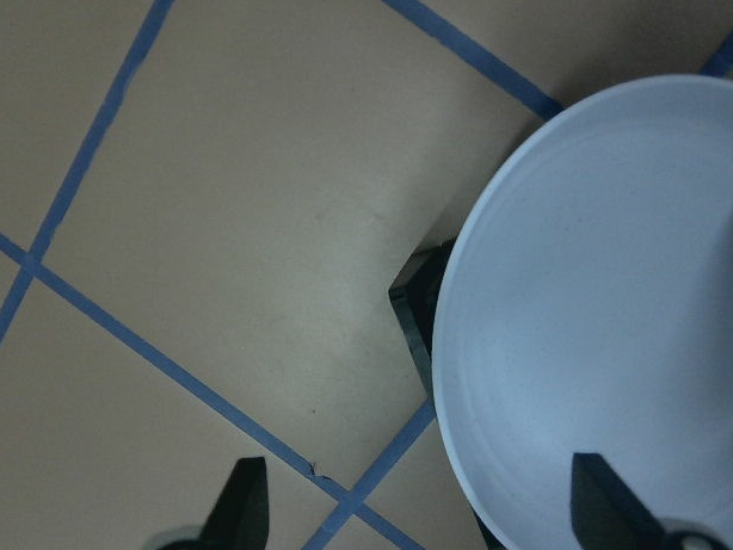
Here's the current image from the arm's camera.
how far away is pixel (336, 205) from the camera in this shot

28.6 cm.

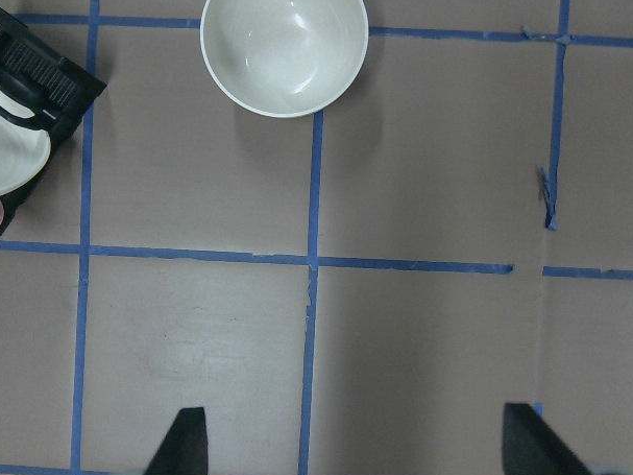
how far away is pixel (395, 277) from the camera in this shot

50.1 cm.

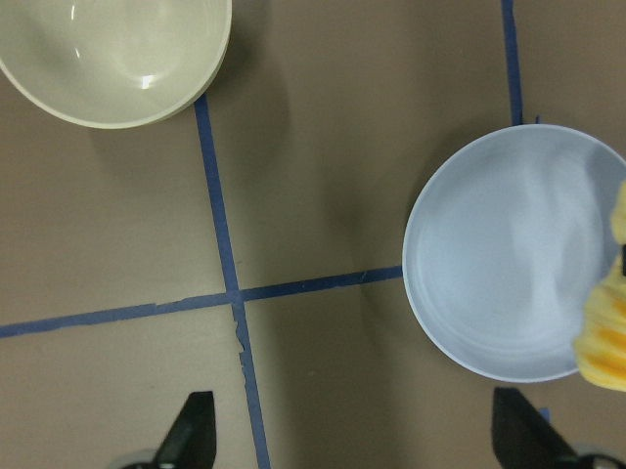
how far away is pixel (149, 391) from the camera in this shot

36.9 cm.

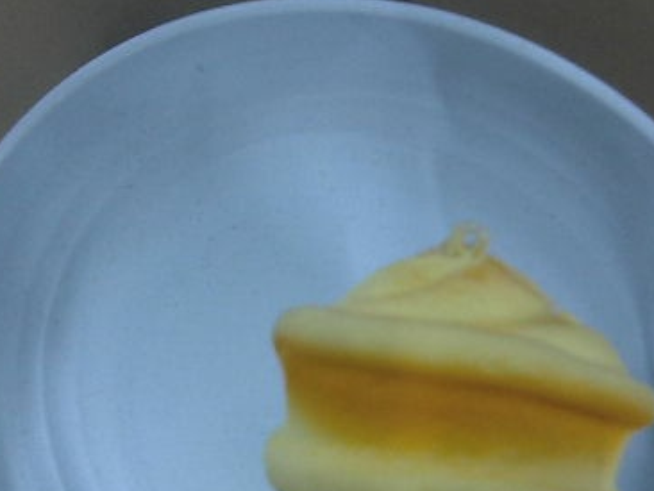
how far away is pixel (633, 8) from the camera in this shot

17.5 cm.

